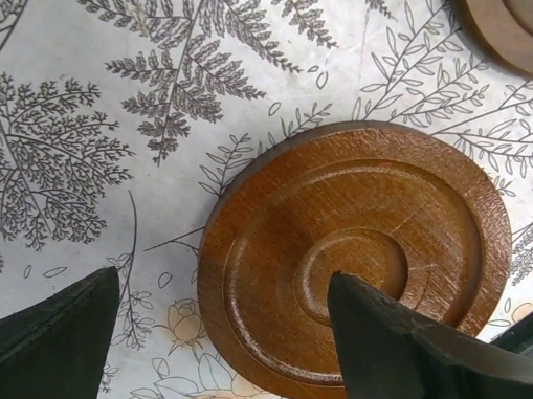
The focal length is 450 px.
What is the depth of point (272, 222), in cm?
14.7
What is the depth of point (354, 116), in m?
0.144
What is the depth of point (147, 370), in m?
0.181
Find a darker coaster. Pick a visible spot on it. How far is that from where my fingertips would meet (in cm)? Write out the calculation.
Where the fingertips would meet: pixel (222, 285), depth ≈ 14.9 cm
Darker coaster: pixel (364, 202), depth ≈ 14.5 cm
Ahead = object depth − fingertip depth = 14.5 − 14.9 = -0.4 cm
Right of the fingertips ≈ 4.6 cm
Down from the fingertips ≈ -2.7 cm
Total distance = √(ahead² + right² + down²) = √((-0.4)² + 4.6² + (-2.7)²) = 5.3 cm
